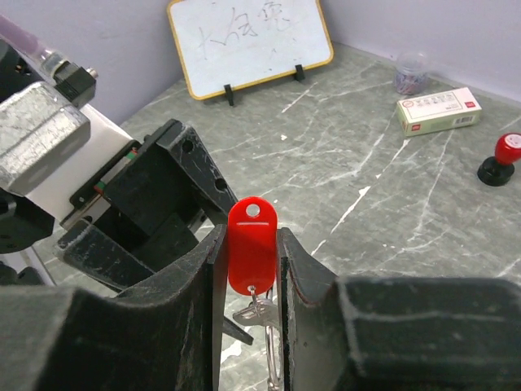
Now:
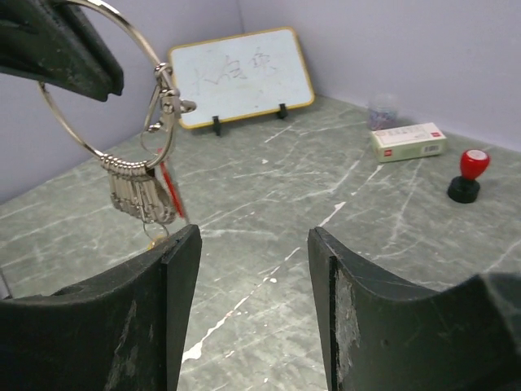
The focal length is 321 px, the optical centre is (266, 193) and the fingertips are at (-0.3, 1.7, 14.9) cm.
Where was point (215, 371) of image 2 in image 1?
[255, 366]
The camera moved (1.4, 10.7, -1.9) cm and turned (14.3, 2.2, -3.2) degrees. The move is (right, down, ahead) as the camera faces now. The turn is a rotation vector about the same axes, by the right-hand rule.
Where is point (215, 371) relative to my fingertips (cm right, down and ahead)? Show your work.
In image 1: (255, 366)
Lens distortion: small
Corrected for the turn = (255, 366) rotated by (-14.3, -2.2, 3.2) degrees = (225, 488)
Shift in y = 488 - 371 = 117 px
Pixels from centre = 488 - 193 = 295 px
Depth = (focal length * move down - pixels from centre * move ahead) / shift = (321 * 10.7 - 295 * (-1.9)) / 117 = (3434.7 - (-560.5)) / 117 = 3995.2 / 117 = 34.1 cm
Right of the camera ~ -5.5 cm
Down from the camera ~ 19.1 cm
From the fingertips = (right, down, depth) - fingertips = (-5.5, 19.1, 34.1) - (-0.3, 1.7, 14.9) = (-5.2, 17.4, 19.2) cm
Between the fingers? no
